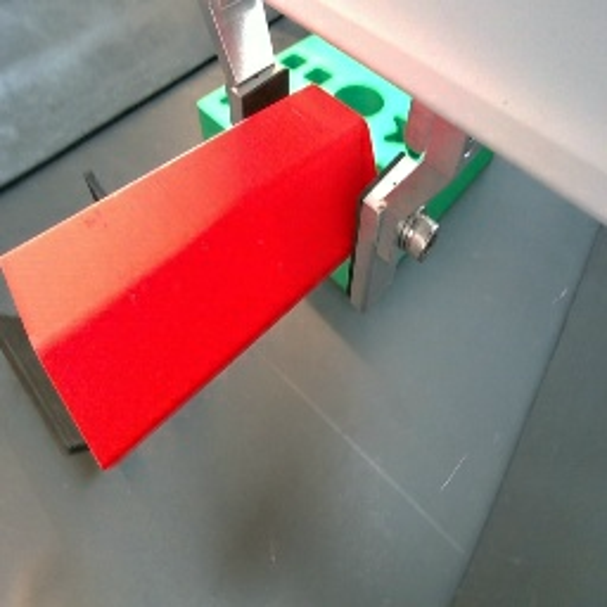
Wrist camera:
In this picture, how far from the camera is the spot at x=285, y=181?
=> 119 millimeters
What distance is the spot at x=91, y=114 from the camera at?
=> 440 millimeters
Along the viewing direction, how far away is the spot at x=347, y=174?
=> 132 millimeters
